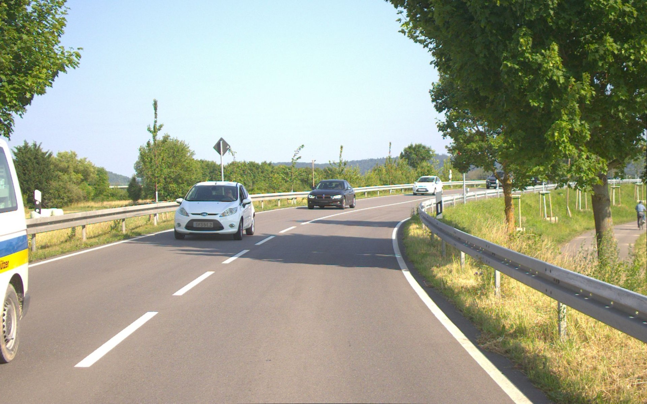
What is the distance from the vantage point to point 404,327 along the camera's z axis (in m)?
12.1

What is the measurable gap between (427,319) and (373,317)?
0.61 m

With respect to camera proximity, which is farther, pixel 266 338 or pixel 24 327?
pixel 266 338

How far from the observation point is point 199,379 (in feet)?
29.4

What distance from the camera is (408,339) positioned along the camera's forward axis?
11334mm

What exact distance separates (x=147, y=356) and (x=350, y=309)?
429 cm

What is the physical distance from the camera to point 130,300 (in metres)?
14.6

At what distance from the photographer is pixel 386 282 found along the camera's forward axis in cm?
1758

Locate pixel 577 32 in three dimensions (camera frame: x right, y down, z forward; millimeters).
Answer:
(4039, -2599, 18214)

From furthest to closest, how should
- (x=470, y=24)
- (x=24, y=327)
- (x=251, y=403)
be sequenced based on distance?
(x=470, y=24) → (x=24, y=327) → (x=251, y=403)

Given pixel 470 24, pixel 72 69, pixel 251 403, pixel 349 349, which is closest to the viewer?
pixel 251 403

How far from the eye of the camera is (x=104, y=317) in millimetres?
12719

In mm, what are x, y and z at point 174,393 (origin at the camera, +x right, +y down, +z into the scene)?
(-1055, 1403, 8313)

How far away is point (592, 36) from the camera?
1898 cm

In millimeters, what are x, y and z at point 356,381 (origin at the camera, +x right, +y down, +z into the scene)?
(265, 1403, 8852)

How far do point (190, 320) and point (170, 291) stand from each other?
3.09m

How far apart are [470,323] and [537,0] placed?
6741 millimetres

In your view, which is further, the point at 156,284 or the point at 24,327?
the point at 156,284

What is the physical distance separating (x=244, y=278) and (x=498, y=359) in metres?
8.26

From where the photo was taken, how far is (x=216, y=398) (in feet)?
26.6

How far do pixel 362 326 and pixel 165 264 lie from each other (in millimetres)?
8992

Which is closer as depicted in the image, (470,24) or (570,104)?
(570,104)

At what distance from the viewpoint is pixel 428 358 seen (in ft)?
33.0
